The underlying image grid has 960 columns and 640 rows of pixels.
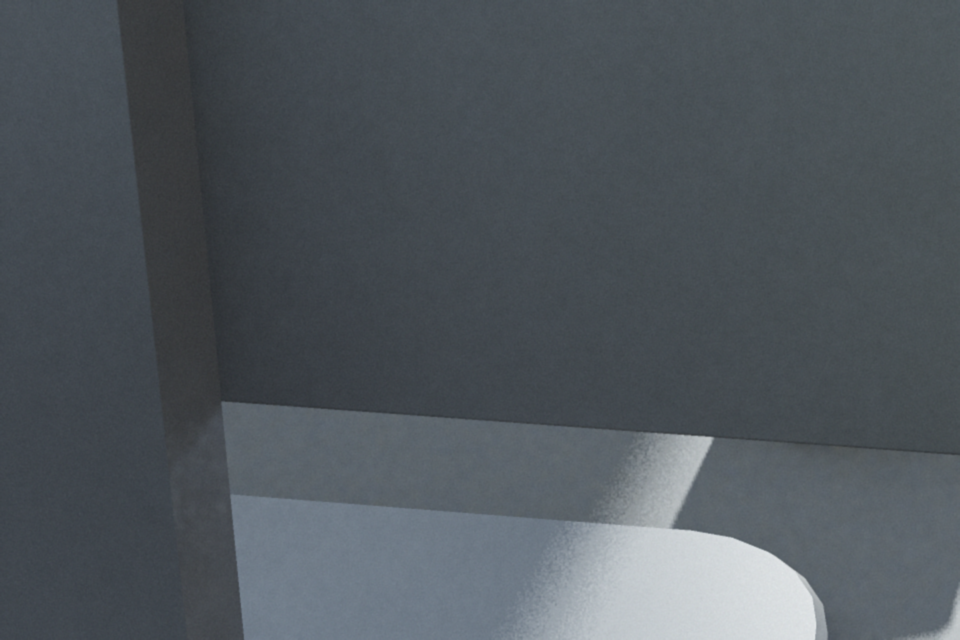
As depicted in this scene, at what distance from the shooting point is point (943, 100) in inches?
12.59

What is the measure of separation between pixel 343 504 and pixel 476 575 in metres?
0.033

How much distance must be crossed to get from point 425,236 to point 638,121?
3.4cm

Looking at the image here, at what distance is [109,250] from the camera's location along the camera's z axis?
320 millimetres

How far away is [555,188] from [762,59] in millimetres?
33

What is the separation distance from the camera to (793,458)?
0.504 metres

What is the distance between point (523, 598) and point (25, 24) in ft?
0.590

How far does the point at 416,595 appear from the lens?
0.455 m

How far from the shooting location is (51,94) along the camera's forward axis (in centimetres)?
31.0

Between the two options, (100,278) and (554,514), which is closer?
(100,278)

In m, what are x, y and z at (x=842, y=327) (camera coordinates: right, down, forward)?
(0.047, 0.001, 0.339)

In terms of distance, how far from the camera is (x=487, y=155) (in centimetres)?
33.5

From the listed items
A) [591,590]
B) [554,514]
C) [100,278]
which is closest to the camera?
[100,278]

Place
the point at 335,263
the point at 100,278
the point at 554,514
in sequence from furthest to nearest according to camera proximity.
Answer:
1. the point at 554,514
2. the point at 335,263
3. the point at 100,278

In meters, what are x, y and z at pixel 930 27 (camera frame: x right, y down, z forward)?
(0.054, -0.035, 0.315)

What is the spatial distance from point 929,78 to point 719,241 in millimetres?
35

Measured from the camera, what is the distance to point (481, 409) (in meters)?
0.356

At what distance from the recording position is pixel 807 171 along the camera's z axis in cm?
32.8

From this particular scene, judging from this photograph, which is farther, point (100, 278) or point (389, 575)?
point (389, 575)

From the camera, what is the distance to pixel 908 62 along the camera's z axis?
31.8 centimetres

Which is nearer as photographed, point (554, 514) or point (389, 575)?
point (389, 575)

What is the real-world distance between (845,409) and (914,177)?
36mm

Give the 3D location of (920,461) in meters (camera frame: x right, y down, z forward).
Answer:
(0.084, 0.027, 0.502)
